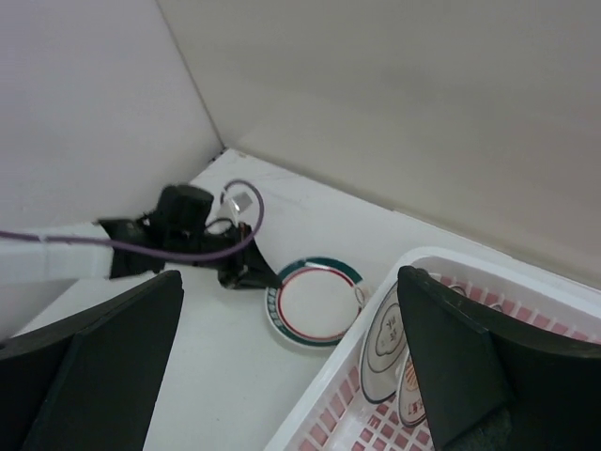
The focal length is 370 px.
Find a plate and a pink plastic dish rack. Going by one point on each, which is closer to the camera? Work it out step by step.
Plate: at (315, 305), depth ≈ 63.2 cm
Pink plastic dish rack: at (332, 417), depth ≈ 45.8 cm
Compare the depths: 45.8 < 63.2
Closer: pink plastic dish rack
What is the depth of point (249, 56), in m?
0.692
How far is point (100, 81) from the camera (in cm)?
72.2
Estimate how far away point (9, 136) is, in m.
0.642
